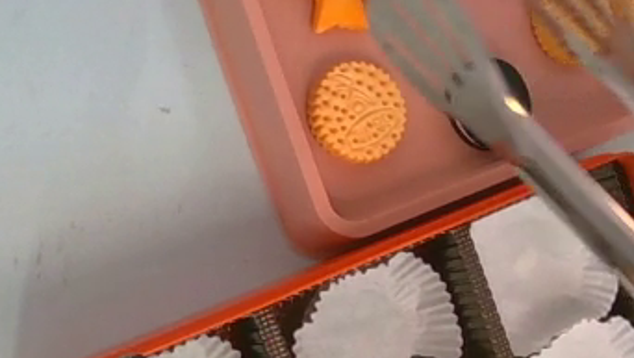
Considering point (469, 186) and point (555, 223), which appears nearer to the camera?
point (469, 186)

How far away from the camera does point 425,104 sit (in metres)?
0.411

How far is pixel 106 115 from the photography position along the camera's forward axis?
36.4cm

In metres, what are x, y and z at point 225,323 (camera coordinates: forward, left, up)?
(0.313, 0.037, -0.058)

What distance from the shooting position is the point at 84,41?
1.202 ft

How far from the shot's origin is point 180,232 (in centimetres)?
36.7

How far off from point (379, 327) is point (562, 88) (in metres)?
0.168

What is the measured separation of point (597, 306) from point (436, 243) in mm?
115

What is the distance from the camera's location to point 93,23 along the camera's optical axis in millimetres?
370

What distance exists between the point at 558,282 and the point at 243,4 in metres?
0.226

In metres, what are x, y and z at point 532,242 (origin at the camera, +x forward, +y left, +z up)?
(0.437, -0.117, -0.035)

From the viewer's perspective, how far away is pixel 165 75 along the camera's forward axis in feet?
1.242

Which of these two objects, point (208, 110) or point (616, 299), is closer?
point (208, 110)

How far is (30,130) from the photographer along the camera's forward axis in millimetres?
350

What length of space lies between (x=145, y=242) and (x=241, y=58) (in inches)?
3.73

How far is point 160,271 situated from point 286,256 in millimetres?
62

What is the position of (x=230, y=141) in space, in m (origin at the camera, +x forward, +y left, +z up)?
(0.385, 0.042, 0.017)

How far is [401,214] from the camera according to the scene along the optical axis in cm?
37.4

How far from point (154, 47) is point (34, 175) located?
8.3 cm

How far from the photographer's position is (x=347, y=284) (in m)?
0.374

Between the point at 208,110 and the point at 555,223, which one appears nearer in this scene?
the point at 208,110
